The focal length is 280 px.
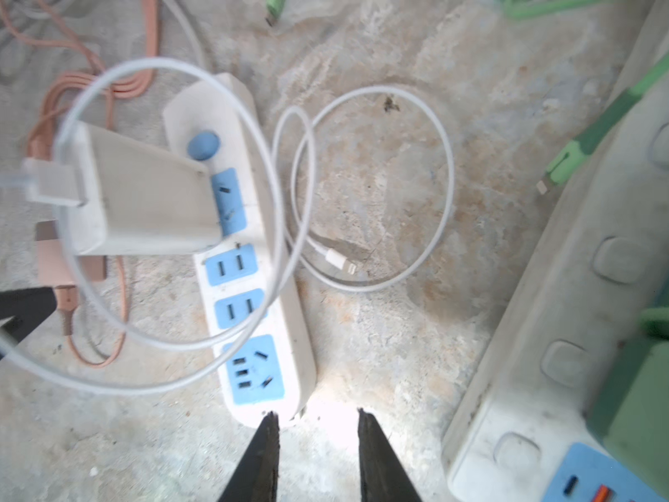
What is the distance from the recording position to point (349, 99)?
17.5cm

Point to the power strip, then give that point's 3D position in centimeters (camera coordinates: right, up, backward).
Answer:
(254, 374), at (-4.5, -6.5, -15.1)

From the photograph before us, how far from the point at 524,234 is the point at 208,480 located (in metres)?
0.25

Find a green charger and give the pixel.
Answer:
(665, 403)

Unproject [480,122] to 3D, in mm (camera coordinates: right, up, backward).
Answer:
(76, 62, -157)

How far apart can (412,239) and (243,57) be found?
6.26 inches

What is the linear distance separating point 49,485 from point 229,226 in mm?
305

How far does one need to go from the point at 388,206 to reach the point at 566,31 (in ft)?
0.36

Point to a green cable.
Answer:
[587, 144]

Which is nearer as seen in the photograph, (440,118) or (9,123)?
(440,118)

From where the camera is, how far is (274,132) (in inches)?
7.33

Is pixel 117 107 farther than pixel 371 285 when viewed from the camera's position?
Yes

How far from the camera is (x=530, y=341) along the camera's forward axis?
4.73 inches

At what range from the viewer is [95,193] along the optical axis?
10.1 centimetres

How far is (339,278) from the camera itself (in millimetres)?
173

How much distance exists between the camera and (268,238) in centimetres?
15.7

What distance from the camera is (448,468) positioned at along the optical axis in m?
0.13

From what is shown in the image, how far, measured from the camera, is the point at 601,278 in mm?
116

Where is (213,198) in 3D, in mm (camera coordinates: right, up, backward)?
(-69, 27, -156)
